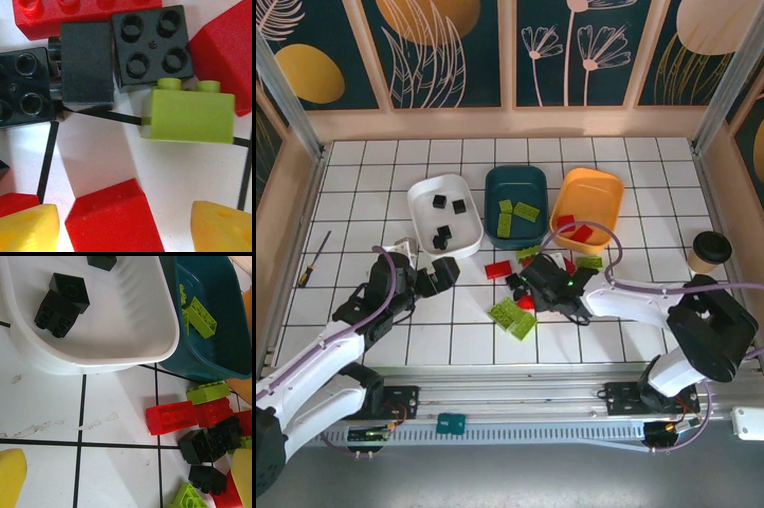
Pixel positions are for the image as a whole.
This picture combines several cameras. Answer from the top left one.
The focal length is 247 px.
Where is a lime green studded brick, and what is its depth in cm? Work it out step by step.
Pixel: (186, 113)
Opposite edges: (186, 142), (189, 89)
Apparent size = sqrt((189 - 186)**2 + (142 - 89)**2) = 53 px
Actual size ~ 2.0 cm
Distance from the camera = focal length * actual size / apparent size = 247 * 2.0 / 53 = 9.3 cm
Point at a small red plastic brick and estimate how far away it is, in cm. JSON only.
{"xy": [106, 234], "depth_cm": 8.9}
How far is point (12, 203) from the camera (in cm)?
10.0
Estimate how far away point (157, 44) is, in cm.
10.3
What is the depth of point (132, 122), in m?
0.12
